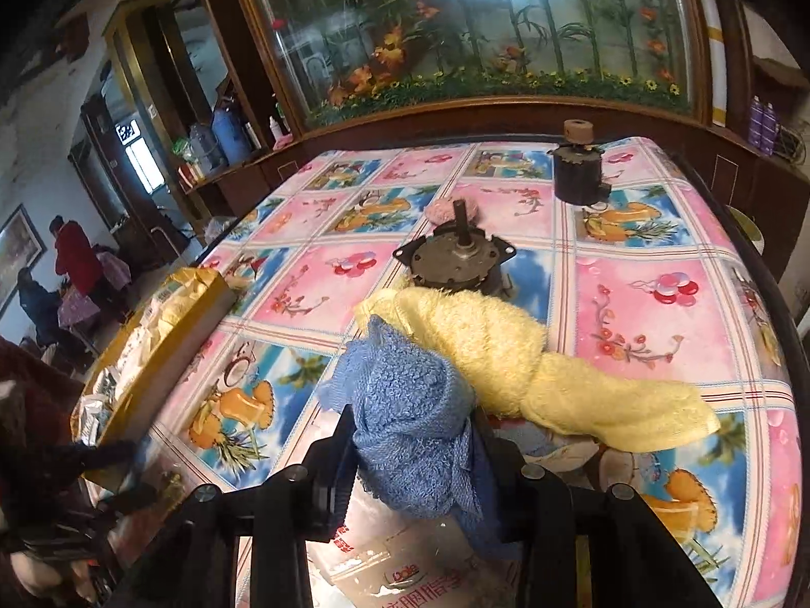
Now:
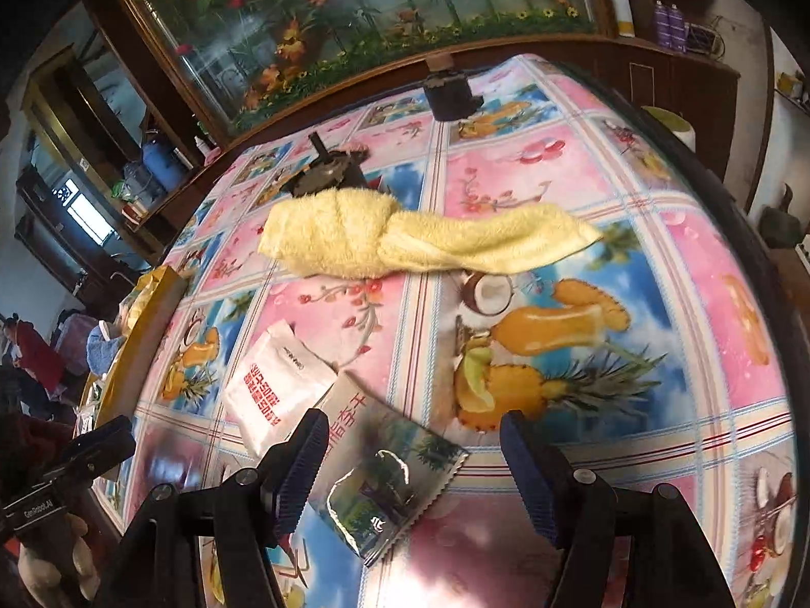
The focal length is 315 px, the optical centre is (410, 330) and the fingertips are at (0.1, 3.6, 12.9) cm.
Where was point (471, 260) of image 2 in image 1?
[607, 432]
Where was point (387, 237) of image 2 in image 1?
[536, 387]
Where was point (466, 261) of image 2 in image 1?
[603, 432]
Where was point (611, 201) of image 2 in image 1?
[734, 385]
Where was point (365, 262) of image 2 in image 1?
[502, 406]
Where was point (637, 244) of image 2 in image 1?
[743, 443]
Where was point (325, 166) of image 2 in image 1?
[457, 246]
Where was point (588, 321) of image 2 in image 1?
[686, 518]
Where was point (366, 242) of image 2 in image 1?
[512, 386]
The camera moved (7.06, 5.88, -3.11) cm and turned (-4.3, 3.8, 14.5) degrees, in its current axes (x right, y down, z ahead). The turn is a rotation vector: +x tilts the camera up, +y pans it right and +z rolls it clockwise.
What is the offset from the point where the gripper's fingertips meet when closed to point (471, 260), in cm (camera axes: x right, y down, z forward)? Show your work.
Same point in image 1: (607, 432)
Lens distortion: too large to triangulate
Depth ≈ 17.7 cm
Right of the camera ≈ 3.5 cm
Down from the camera ≈ -4.1 cm
From the fingertips = (right, down, depth) - fingertips = (3.5, -4.1, 17.7) - (0.1, 3.6, 12.9) = (3.4, -7.7, 4.8) cm
Would the fingertips close on that exact spot? no
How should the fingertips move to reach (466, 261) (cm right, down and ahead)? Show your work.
Same point in image 1: (603, 432)
Lens distortion: too large to triangulate
Depth ≈ 17.6 cm
Right of the camera ≈ 3.2 cm
Down from the camera ≈ -4.0 cm
From the fingertips = (right, down, depth) - fingertips = (3.2, -4.0, 17.6) - (0.1, 3.6, 12.9) = (3.1, -7.6, 4.7) cm
Would the fingertips close on that exact spot? no
